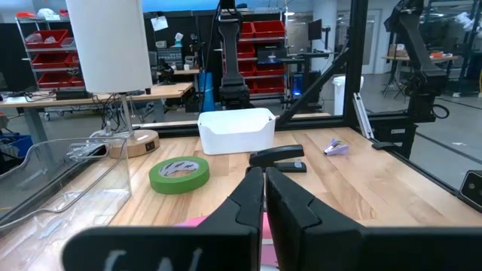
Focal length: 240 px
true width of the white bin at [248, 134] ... 7.3 in
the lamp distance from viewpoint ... 20.5 in
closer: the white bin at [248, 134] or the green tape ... the green tape
